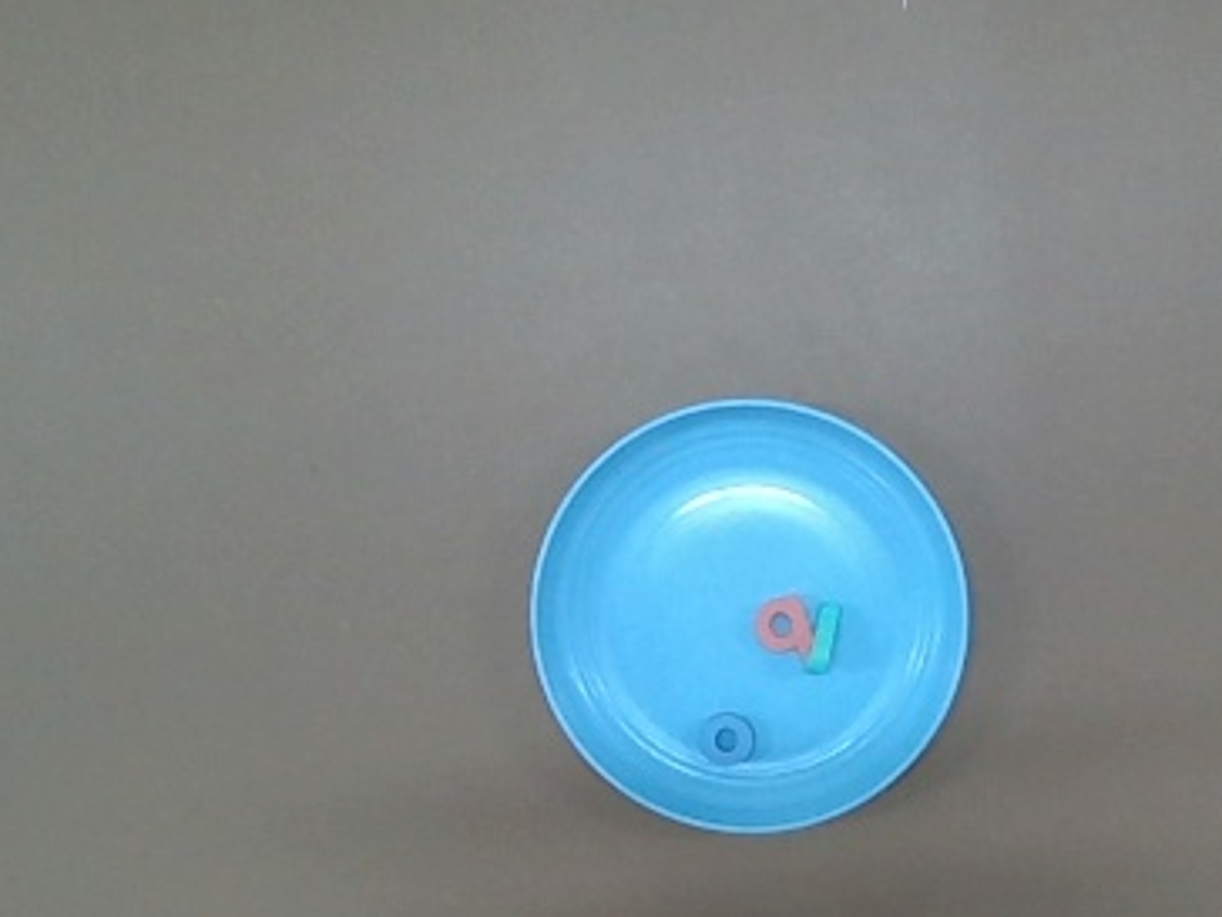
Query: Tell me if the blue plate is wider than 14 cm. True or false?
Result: True
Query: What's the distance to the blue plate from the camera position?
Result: 60.5 cm
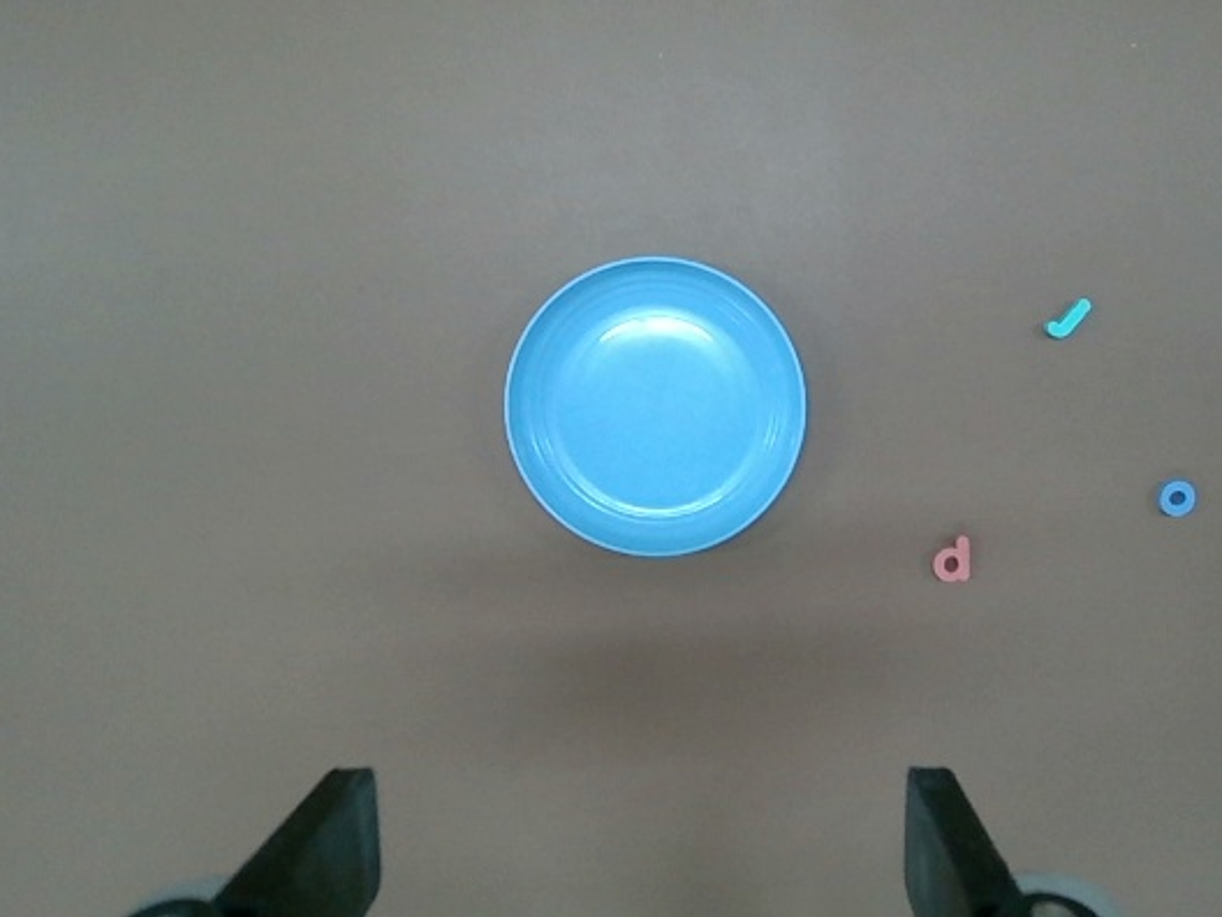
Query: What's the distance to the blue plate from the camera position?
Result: 60.7 cm
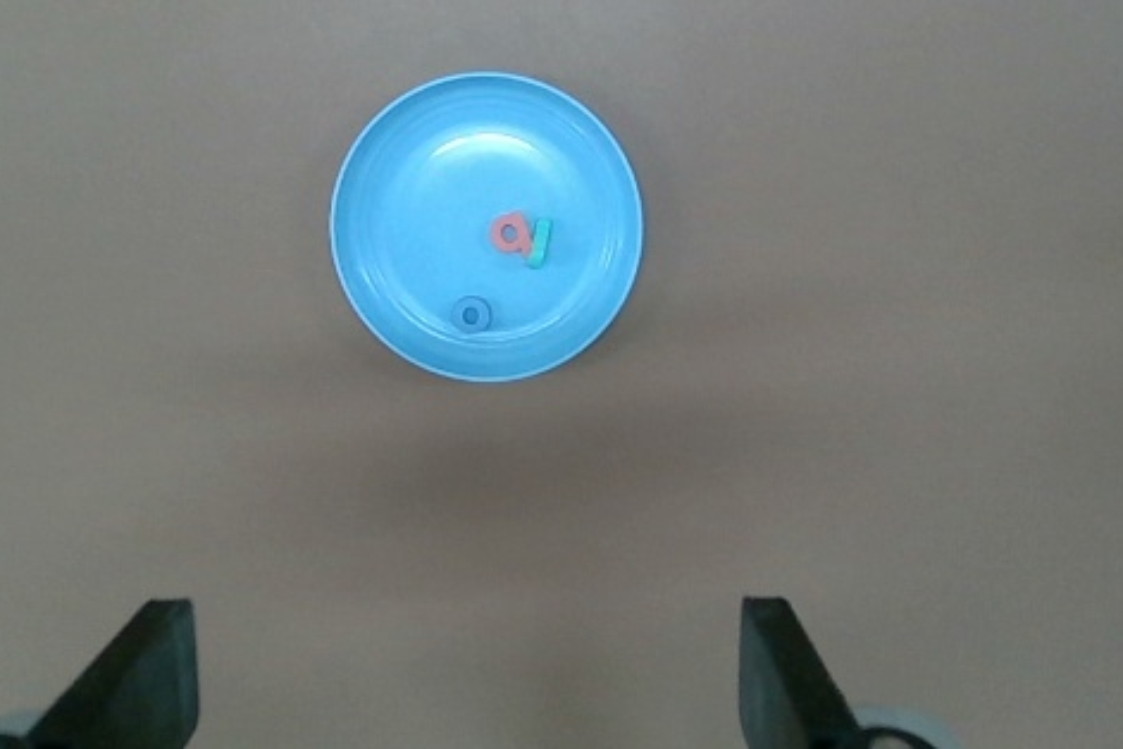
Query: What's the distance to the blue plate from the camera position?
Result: 60.3 cm
